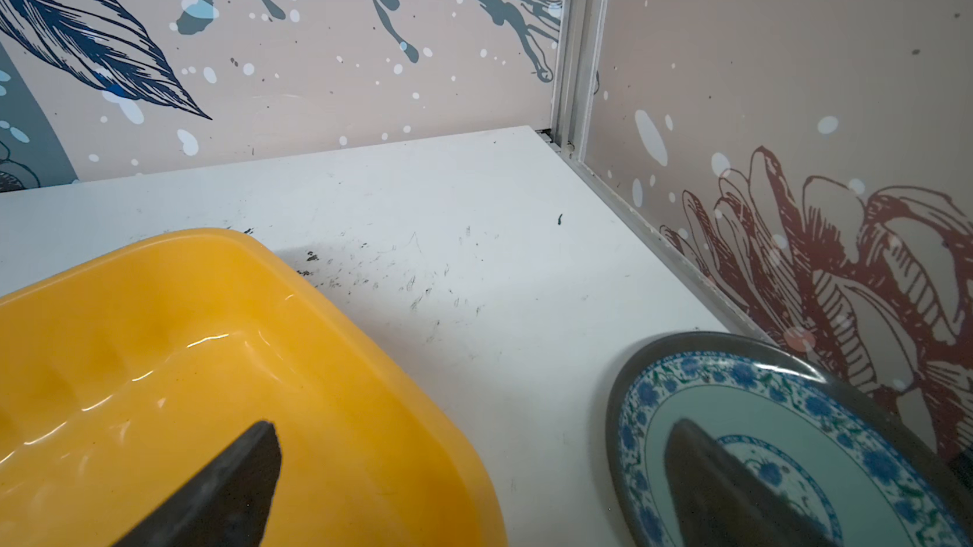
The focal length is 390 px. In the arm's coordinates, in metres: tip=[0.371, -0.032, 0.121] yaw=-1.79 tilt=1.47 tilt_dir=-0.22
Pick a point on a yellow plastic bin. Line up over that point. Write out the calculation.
Yellow plastic bin: at (93, 384)
Going straight down, the gripper lands at: (475, 516)
Gap right in the image ≈ -0.203 m
Gap up in the image ≈ 0.075 m
Image right, in the arm's axes = (cos(yaw), sin(yaw)) = (cos(-1.79), sin(-1.79)) = (-0.217, -0.976)
Image up, in the arm's axes = (-sin(yaw), cos(yaw)) = (0.976, -0.217)
Move = gap right · image right + gap up · image up = -0.203 · (-0.217, -0.976) + 0.075 · (0.976, -0.217) = (0.117, 0.182) m
Goal = tip + move = (0.371, -0.032) + (0.117, 0.182) = (0.488, 0.150) m
Distance to move = √(0.117² + 0.182²) = 0.216 m
Lined up before moving (within 0.02 m)? 0.216 ≥ 0.02, so no
